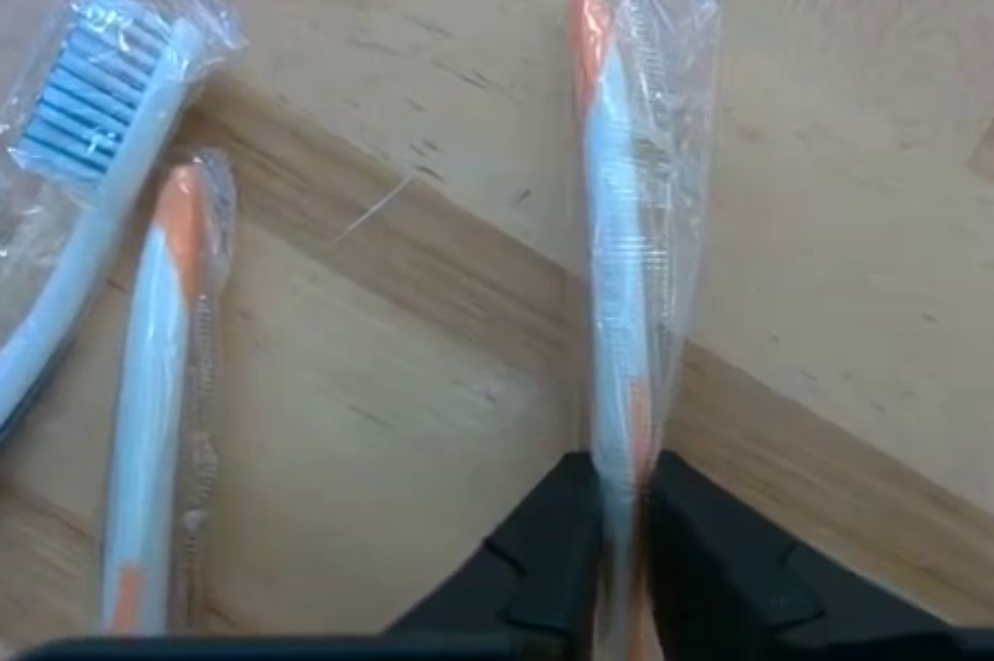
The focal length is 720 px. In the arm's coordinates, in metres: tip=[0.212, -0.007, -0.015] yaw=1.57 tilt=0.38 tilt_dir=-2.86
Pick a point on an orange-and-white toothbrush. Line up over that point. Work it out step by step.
Orange-and-white toothbrush: pixel (171, 257)
Going straight down, the gripper lands at: (632, 492)
Offset right in the image ~ -0.070 m
Offset up in the image ~ 0.036 m
Image right, in the arm's axes = (cos(yaw), sin(yaw)) = (cos(1.57), sin(1.57)) = (0.001, 1.000)
Image up, in the arm's axes = (-sin(yaw), cos(yaw)) = (-1.000, 0.001)
Move = offset right * image right + offset up * image up = -0.070 * (0.001, 1.000) + 0.036 * (-1.000, 0.001) = (-0.036, -0.070) m
New position = tip + move = (0.212, -0.007) + (-0.036, -0.070) = (0.176, -0.077) m
Length of the move = sqrt((-0.036)**2 + (-0.070)**2) = 0.079 m
Already lined up (within 0.02 m)? 0.079 >= 0.02, so no
